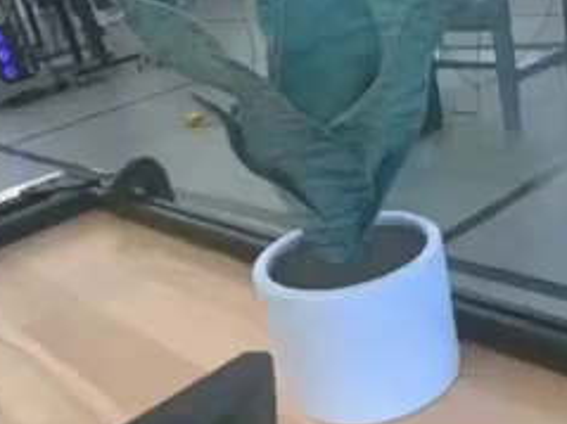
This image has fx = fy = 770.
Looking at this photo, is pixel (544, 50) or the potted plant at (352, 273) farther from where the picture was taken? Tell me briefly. Looking at pixel (544, 50) and the potted plant at (352, 273), the one further back is pixel (544, 50).
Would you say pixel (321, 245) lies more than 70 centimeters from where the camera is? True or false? False.
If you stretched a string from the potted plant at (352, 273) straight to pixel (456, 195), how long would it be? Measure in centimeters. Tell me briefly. The segment joining the potted plant at (352, 273) and pixel (456, 195) has a length of 255.7 centimeters.
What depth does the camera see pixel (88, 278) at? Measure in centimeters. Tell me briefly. The estimated depth of pixel (88, 278) from the camera is 63.0 centimeters.
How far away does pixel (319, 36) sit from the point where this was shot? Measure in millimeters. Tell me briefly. From where the picture was taken, pixel (319, 36) is about 326 millimeters away.
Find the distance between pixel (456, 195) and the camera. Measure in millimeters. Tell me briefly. Along the camera's viewing axis, pixel (456, 195) is 2845 millimeters out.
